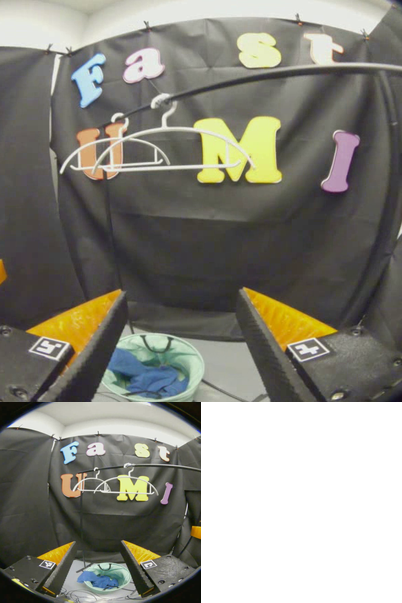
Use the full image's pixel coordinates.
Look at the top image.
**Question:** How far off is the black rail at pixel (278, 75) from whoever took this picture?
[A] 258 mm
[B] 140 mm
[C] 76 mm
[D] 41 mm
**Answer:** A

**Question:** From where the camera sits, does the spot at pixel (195, 85) lie nearer than the round mint-green hamper at pixel (188, 371)?
[A] No
[B] Yes
**Answer:** A

**Question:** depth of the spot at pixel (130, 295)
[A] 1893 mm
[B] 1139 mm
**Answer:** B

**Question:** Please compare the spot at pixel (76, 240) and the spot at pixel (109, 77) and say which is nearer to the camera.
[A] the spot at pixel (76, 240)
[B] the spot at pixel (109, 77)
**Answer:** B

